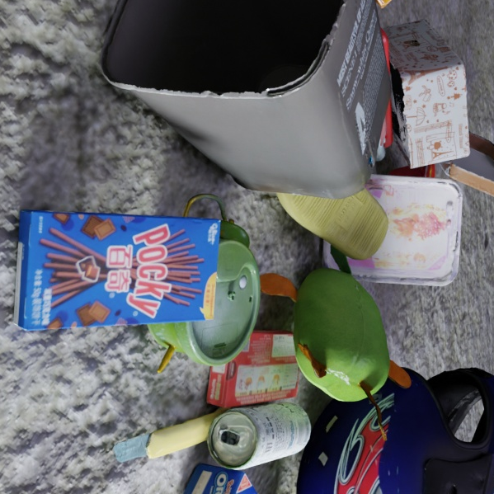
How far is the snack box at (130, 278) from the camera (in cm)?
58.5
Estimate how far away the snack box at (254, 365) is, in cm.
82.6
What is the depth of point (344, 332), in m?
0.810
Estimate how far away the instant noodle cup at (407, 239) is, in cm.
98.3
